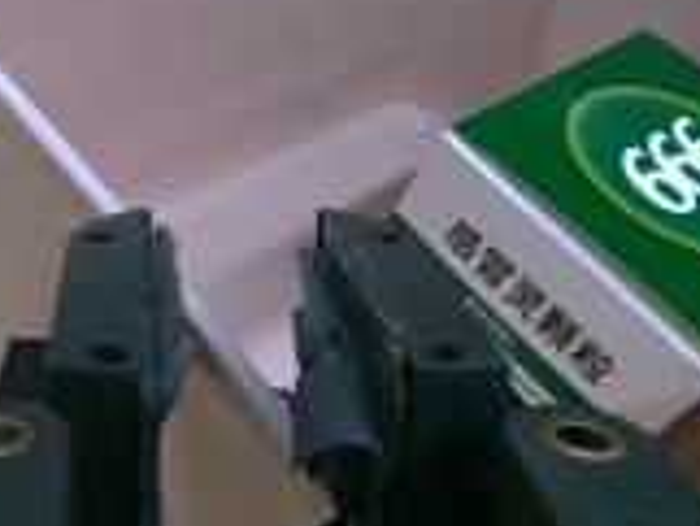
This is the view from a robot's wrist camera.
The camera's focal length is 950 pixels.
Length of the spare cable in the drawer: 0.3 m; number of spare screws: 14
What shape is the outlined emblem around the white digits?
An oval
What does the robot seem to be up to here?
Handling a medicine box near a pale bin
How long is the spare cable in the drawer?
0.3 m
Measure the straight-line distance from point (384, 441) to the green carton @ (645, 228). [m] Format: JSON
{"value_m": 0.152}
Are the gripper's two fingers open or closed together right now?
The two fingers are open, with a gap between them.
